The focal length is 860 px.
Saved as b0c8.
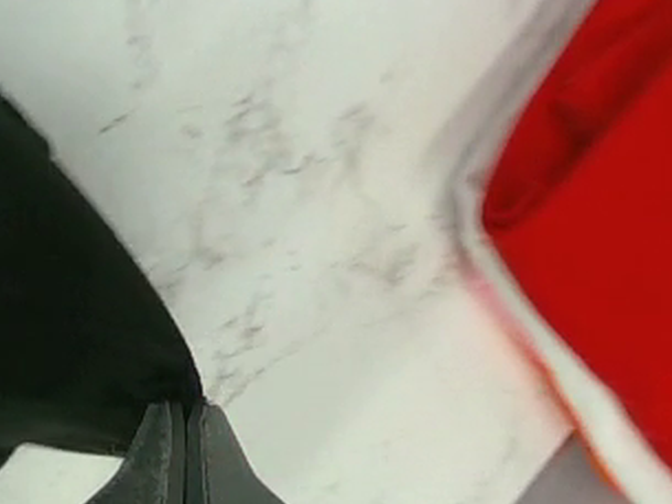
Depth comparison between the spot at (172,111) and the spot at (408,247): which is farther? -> spot at (408,247)
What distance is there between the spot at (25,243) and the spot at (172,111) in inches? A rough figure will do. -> 3
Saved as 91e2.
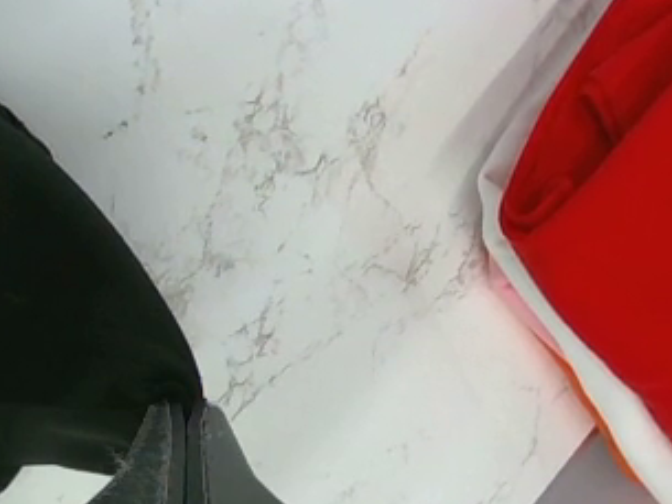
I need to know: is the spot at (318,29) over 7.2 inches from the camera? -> Yes
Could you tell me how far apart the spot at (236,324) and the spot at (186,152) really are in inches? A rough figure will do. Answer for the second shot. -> 3
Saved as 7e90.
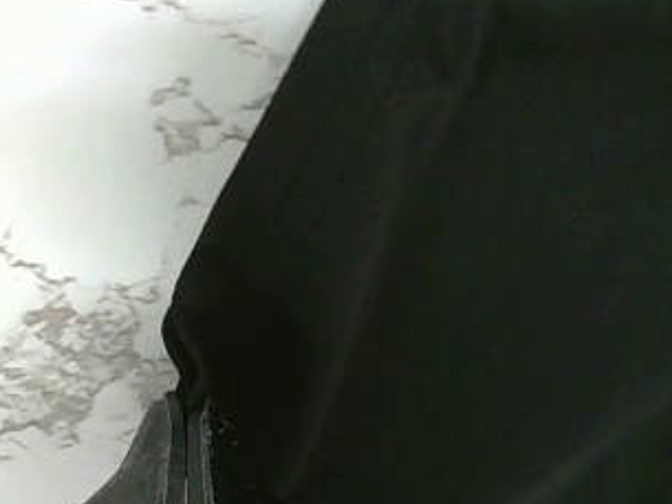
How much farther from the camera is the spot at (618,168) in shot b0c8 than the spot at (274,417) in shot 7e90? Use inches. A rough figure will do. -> 7
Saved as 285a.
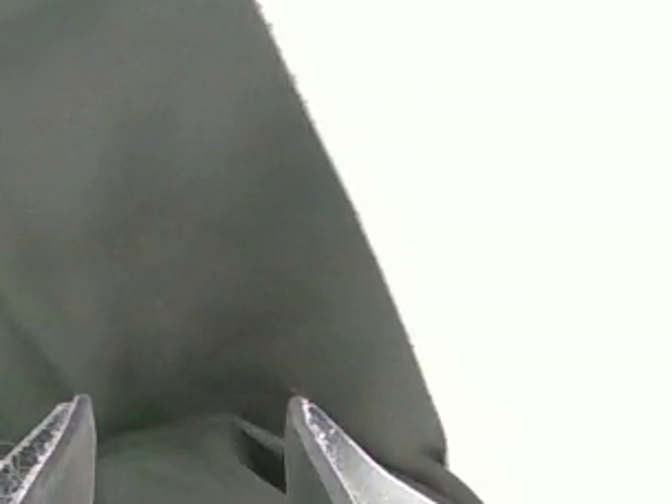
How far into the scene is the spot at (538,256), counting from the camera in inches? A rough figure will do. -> 11
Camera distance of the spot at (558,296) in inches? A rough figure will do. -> 11
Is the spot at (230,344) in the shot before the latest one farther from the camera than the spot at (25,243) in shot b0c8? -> No
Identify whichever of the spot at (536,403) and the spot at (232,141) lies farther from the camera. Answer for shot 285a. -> spot at (536,403)
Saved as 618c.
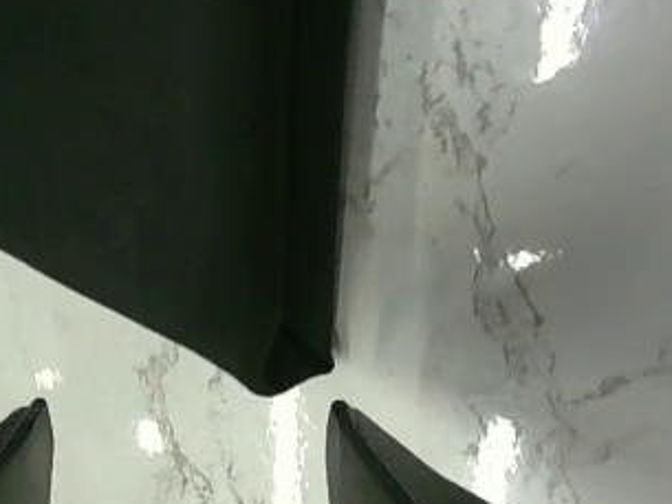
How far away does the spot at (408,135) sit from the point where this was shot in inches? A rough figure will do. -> 5
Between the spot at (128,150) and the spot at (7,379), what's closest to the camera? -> spot at (128,150)
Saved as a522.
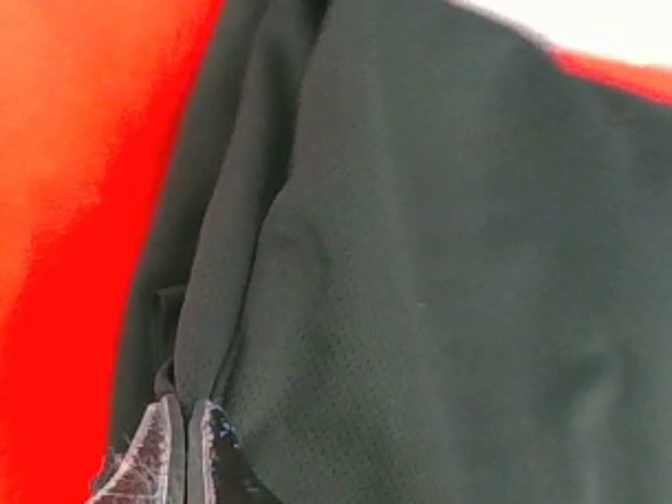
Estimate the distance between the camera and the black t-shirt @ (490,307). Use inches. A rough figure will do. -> 9
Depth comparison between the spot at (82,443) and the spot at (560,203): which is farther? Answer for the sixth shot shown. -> spot at (560,203)
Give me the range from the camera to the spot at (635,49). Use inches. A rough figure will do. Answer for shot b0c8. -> 14
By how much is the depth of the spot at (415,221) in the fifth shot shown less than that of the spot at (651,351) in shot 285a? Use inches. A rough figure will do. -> 6
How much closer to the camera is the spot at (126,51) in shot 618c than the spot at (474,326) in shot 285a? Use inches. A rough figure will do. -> 5
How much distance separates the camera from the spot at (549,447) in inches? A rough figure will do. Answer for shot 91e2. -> 18
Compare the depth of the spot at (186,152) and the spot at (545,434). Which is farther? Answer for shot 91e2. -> spot at (545,434)
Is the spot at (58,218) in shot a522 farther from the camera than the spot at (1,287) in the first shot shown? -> No
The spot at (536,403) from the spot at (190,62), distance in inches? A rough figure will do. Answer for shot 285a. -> 6
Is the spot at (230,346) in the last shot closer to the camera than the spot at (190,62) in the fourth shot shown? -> Yes
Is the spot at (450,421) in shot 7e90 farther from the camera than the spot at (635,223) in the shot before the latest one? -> Yes
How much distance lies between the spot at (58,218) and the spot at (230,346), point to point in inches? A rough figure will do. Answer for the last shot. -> 2
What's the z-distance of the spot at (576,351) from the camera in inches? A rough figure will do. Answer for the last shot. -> 9
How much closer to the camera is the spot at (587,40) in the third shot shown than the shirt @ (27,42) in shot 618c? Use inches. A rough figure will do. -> 1
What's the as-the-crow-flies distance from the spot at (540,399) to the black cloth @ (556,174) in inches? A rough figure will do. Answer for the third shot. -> 2
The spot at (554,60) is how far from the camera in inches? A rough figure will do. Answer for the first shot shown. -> 14
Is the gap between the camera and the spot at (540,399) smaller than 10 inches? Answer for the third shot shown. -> Yes
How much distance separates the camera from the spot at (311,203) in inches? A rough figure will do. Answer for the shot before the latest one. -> 6
